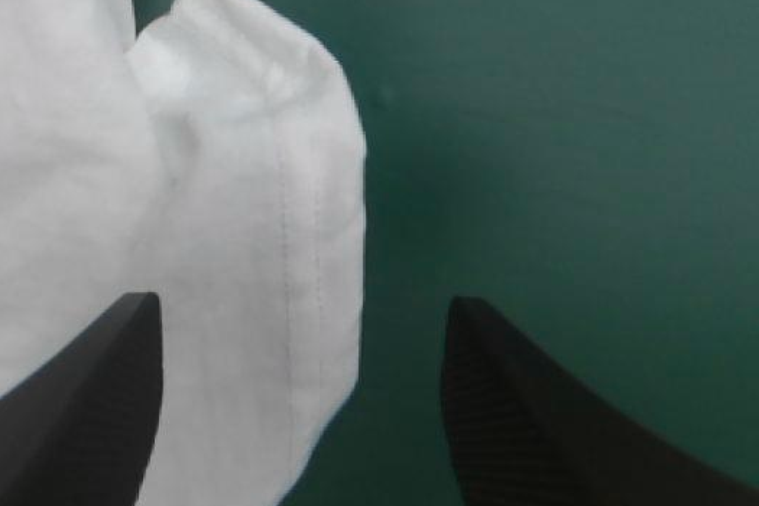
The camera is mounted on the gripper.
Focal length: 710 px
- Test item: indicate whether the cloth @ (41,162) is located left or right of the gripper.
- Left.
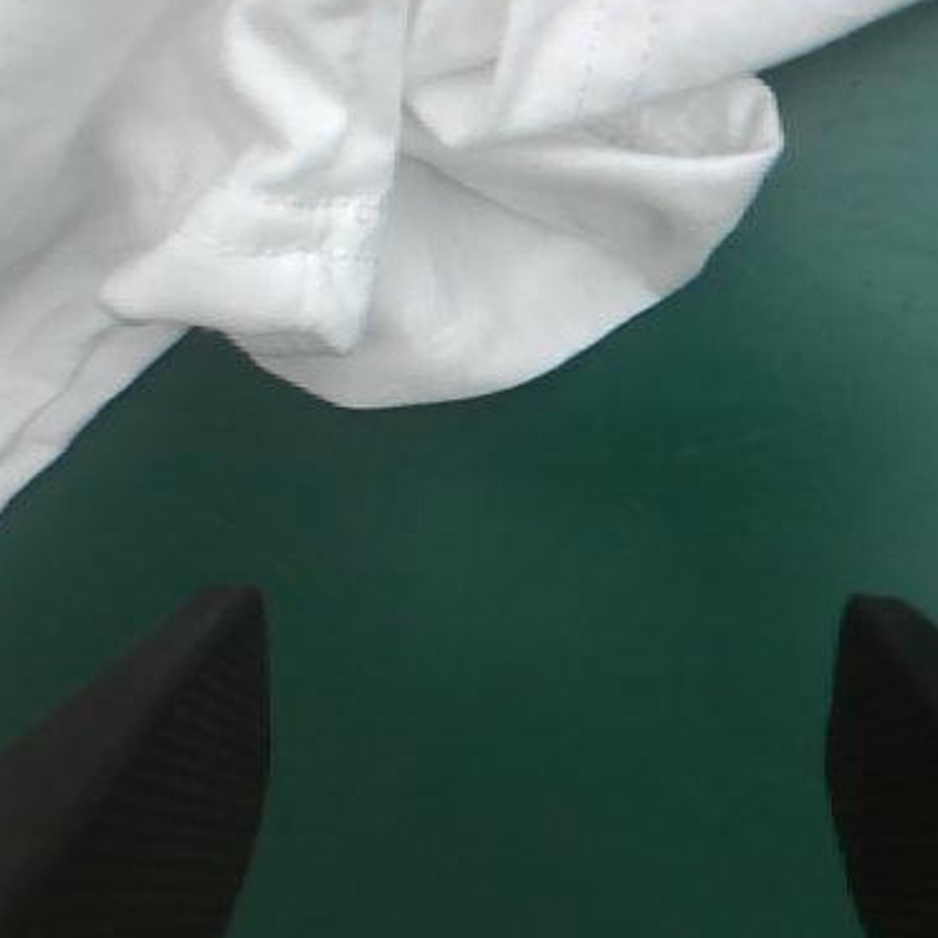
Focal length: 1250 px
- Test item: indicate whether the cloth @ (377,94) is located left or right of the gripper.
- Left.
